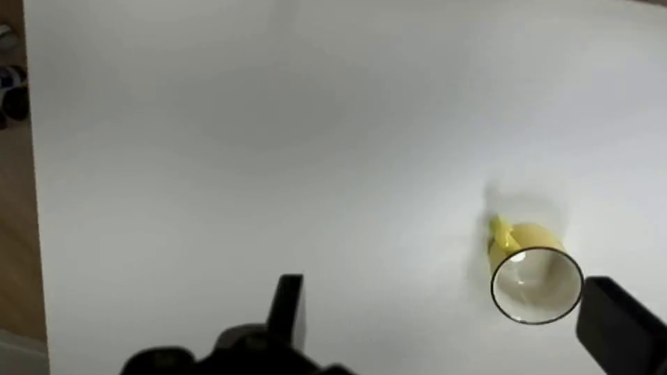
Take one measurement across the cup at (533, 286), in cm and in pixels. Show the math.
True size ≈ 11.1 cm
Endpoints: (532, 324), (537, 224)
Apparent size = √((537 - 532)² + (324 - 224)²) = 100 px
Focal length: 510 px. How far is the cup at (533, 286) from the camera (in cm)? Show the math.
Distance = focal length · true size / apparent size = 510 · 11.1 / 100 = 56.6 cm
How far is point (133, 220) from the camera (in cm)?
68.5
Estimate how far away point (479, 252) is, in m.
0.626
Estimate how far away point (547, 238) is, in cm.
55.4
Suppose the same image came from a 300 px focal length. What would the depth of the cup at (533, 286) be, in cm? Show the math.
Distance = focal length · true size / apparent size = 300 · 11.1 / 100 = 33.3 cm
